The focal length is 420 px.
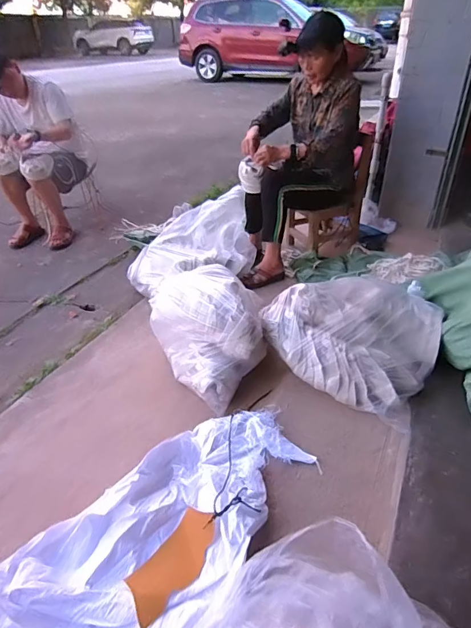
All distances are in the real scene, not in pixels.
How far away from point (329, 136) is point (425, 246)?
942 millimetres

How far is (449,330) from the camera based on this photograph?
1309mm

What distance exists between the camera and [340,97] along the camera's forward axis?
176.7 centimetres

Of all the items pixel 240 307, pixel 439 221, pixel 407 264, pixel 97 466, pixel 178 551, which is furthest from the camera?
pixel 439 221

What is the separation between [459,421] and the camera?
1199 mm

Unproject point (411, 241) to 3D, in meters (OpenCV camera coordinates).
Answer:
(1.008, -0.412, 2.402)

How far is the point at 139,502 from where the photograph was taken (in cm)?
98.1

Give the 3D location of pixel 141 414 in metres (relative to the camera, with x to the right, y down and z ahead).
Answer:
(-0.298, 0.319, 1.334)

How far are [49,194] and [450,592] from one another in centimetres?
268.7

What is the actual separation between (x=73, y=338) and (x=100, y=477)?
2.429 feet

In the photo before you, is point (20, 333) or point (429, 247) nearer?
point (20, 333)

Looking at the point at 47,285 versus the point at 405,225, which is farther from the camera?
the point at 405,225

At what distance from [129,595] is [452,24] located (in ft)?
8.051

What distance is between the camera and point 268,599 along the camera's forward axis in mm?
749

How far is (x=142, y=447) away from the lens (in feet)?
3.955

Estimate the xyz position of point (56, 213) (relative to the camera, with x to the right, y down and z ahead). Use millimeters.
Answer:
(-1126, -630, 2649)

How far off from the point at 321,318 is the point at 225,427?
460 millimetres

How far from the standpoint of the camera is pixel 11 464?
1191mm

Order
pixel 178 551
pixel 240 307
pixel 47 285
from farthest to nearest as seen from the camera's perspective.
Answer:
pixel 47 285, pixel 240 307, pixel 178 551

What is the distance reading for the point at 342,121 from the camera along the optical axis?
1794 mm

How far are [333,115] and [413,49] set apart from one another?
0.648 m

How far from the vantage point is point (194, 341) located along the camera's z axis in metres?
1.365

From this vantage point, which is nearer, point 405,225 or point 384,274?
point 384,274
